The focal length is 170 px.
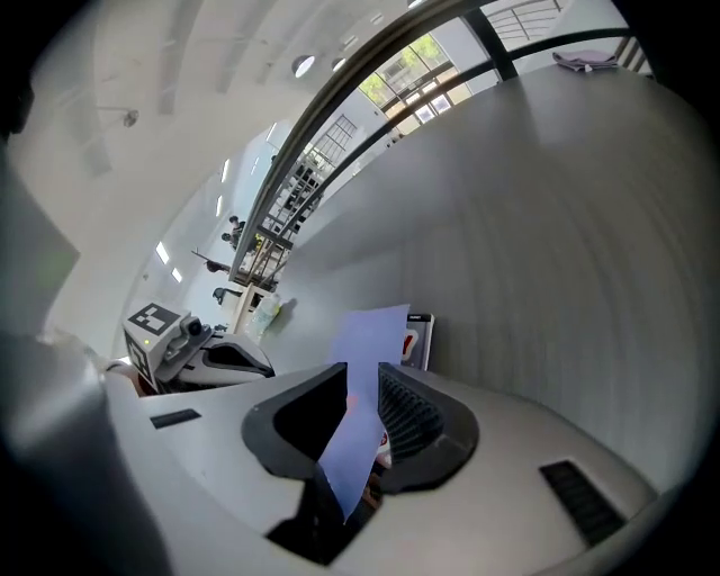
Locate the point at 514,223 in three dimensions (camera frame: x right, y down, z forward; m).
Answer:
(0.159, -0.061, 0.135)

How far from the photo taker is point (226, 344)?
0.174m

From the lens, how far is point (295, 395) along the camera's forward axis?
0.067 metres

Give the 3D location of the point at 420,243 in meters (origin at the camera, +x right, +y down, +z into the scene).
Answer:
(0.083, -0.053, 0.225)

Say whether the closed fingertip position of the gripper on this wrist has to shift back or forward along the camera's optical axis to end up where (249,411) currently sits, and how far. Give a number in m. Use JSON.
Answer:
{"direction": "back", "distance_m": 0.058}

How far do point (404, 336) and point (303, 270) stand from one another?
441mm

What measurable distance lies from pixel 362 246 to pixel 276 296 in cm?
37.9

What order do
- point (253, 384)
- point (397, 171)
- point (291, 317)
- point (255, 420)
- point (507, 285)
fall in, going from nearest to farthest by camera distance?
1. point (255, 420)
2. point (253, 384)
3. point (507, 285)
4. point (397, 171)
5. point (291, 317)

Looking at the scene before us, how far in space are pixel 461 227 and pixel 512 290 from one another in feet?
0.319

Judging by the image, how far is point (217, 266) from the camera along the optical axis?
7.067ft

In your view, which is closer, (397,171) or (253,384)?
(253,384)

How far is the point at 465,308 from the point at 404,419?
11.6cm

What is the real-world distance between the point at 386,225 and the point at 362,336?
0.200 metres

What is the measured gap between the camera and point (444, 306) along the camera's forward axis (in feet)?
0.545

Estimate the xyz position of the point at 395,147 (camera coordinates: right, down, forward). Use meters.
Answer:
(0.106, -0.403, 0.429)

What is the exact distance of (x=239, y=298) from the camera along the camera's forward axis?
87.94 inches

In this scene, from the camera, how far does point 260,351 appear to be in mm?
182

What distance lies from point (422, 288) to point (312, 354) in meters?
0.241

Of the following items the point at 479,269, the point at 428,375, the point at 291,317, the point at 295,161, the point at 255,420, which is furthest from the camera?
the point at 295,161

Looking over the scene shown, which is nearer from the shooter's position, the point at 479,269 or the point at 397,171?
the point at 479,269

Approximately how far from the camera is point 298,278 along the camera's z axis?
53.5 centimetres

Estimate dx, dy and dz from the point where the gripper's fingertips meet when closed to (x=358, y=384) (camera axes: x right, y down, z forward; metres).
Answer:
(0.005, 0.071, 0.082)

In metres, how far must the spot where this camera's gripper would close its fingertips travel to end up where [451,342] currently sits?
0.102

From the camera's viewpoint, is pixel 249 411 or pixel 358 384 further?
pixel 358 384

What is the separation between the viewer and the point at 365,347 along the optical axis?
0.208 m

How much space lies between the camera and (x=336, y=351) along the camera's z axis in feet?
0.801

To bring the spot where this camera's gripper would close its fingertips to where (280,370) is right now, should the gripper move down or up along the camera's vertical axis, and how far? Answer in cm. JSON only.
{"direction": "down", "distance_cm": 17.1}
